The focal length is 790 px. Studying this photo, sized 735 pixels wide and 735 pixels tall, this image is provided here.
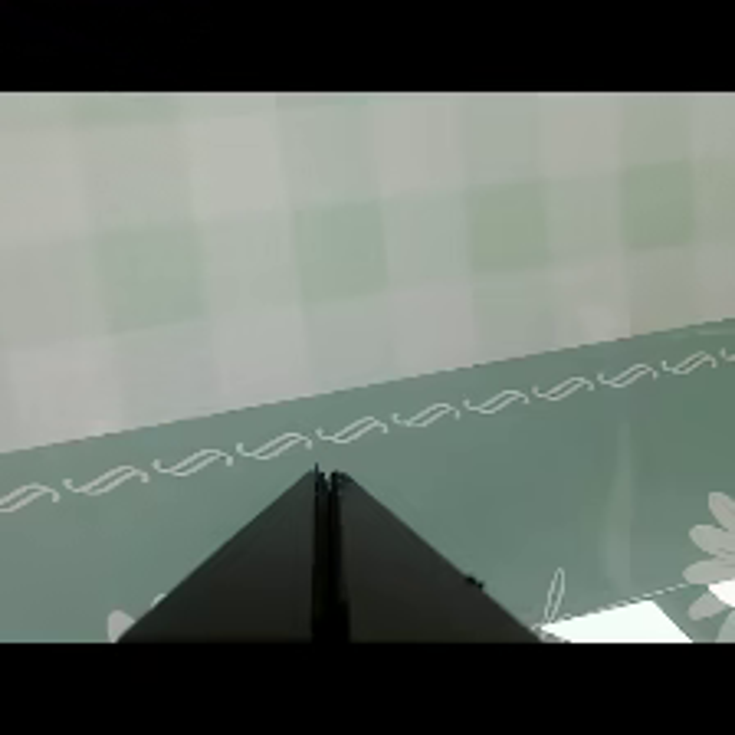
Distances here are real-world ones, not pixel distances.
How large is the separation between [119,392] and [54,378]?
2.5 cm

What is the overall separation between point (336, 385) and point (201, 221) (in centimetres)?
8.8

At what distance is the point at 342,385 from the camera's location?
338 millimetres

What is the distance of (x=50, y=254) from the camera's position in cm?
29.7

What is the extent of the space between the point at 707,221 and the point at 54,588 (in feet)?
1.109

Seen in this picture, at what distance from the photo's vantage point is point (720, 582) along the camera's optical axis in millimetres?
410

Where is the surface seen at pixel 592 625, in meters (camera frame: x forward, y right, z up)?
(0.390, 0.124, -0.121)

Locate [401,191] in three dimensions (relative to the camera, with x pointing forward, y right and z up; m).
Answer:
(0.333, 0.025, 0.080)

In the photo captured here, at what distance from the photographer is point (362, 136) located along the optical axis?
32.5 centimetres

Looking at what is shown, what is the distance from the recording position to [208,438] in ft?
1.065

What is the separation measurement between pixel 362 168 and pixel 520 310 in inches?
3.77

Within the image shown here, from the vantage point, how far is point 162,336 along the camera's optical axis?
1.029 ft

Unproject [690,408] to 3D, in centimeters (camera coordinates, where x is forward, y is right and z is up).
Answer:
(39.1, 17.3, -1.4)

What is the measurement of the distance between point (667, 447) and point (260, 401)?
0.206 meters

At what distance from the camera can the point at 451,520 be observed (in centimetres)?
36.1

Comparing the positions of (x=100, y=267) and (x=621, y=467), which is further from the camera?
(x=621, y=467)

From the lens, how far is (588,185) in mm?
358

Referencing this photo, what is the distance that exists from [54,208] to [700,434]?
12.51 inches

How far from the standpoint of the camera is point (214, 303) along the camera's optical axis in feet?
1.042

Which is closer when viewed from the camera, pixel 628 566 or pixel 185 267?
pixel 185 267
